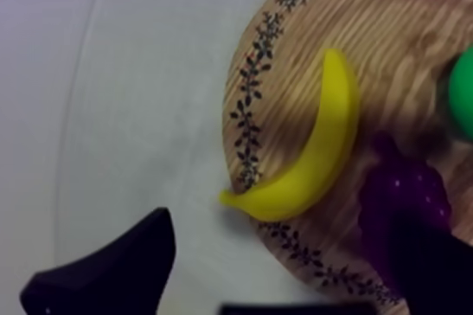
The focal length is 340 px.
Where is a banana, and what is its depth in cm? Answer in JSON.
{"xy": [320, 144], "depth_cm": 24.3}
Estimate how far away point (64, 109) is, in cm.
37.6
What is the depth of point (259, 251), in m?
0.31
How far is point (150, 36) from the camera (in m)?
0.32
